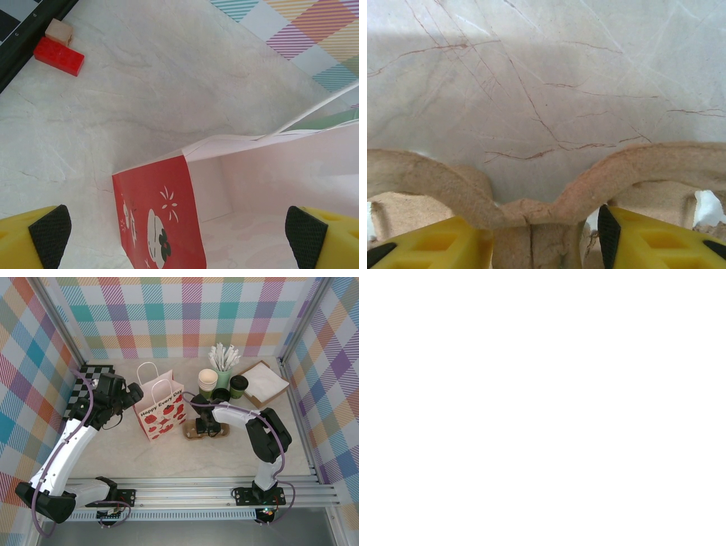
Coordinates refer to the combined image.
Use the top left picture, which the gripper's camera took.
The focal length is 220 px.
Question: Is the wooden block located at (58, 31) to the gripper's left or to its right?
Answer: left

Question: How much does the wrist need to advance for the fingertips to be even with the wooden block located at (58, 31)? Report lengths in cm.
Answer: 29.7 cm

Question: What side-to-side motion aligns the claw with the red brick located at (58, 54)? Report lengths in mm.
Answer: left: 178 mm

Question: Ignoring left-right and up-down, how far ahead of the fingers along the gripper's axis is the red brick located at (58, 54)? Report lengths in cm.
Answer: 28.4 cm

